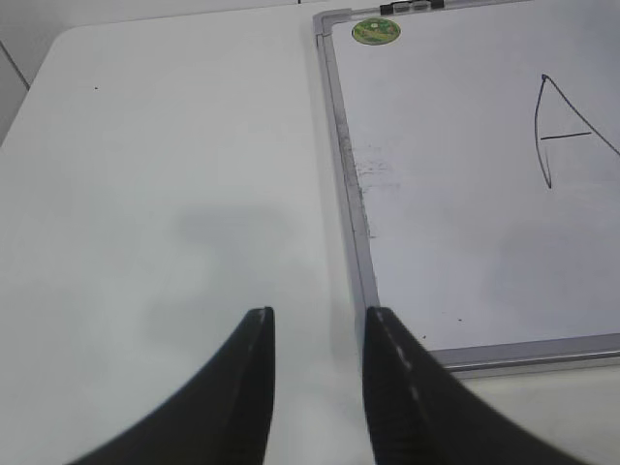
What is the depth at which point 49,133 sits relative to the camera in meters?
0.505

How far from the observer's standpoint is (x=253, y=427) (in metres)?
0.087

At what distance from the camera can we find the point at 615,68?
477 mm

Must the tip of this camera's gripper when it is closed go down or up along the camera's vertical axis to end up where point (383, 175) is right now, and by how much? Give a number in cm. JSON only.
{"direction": "up", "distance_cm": 7.1}

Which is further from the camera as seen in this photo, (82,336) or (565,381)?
(82,336)

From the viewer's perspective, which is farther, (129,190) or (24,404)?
(129,190)

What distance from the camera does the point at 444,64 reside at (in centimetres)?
50.7

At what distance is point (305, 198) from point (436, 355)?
17.3 centimetres

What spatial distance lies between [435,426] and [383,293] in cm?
27.5

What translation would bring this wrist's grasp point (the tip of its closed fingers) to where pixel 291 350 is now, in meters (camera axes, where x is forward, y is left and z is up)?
(0.207, 0.016, -0.056)

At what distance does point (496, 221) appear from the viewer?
0.372 m

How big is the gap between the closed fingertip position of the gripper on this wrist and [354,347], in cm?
21.4

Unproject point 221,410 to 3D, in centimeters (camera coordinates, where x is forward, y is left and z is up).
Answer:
(7.4, 1.4, -3.0)

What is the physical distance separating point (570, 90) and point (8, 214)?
1.760ft

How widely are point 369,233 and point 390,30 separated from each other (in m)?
0.296

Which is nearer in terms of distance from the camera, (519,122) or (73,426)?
(73,426)

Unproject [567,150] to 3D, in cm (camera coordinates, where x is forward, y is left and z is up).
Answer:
(41.2, -22.0, 5.6)

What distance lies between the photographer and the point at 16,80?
68.0 cm

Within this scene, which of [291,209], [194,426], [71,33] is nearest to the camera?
[194,426]

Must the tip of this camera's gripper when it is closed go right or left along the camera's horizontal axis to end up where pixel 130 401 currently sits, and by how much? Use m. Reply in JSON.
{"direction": "left", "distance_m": 0.121}

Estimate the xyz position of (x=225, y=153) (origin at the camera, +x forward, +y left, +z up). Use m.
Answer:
(0.462, 0.082, 0.061)

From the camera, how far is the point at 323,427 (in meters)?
0.295

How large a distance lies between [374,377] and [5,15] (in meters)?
0.725

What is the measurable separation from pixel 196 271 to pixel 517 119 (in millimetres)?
318

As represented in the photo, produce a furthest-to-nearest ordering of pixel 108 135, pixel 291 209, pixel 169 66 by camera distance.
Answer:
pixel 169 66 > pixel 108 135 > pixel 291 209

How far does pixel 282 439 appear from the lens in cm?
29.2

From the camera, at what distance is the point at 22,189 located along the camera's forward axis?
0.455 metres
